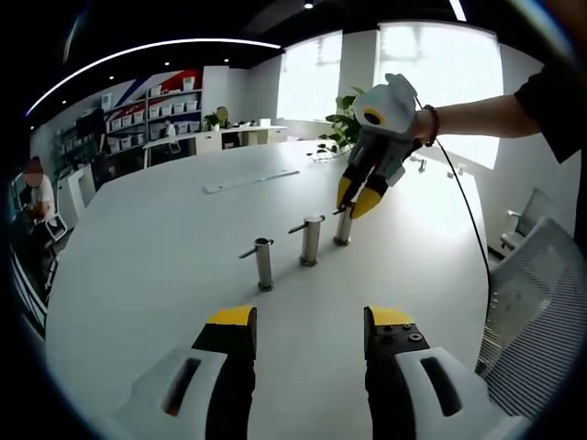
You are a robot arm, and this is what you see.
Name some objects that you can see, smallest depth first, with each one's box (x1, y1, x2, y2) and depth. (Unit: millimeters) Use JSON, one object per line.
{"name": "metal pin", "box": [239, 237, 274, 292], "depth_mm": 174}
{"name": "metal pin", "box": [288, 215, 326, 267], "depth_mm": 216}
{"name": "metal pin", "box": [333, 203, 355, 246], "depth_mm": 284}
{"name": "green potted plant", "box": [317, 87, 364, 154], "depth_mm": 745}
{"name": "white desk", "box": [143, 126, 287, 168], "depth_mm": 2350}
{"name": "white storage bin", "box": [161, 104, 172, 116], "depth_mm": 3180}
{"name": "white storage bin", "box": [183, 77, 194, 91], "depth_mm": 3219}
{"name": "white storage bin", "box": [173, 102, 185, 114], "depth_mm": 3394}
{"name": "white storage bin", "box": [177, 122, 188, 134], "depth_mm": 3688}
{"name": "white storage bin", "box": [189, 122, 200, 133], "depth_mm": 3897}

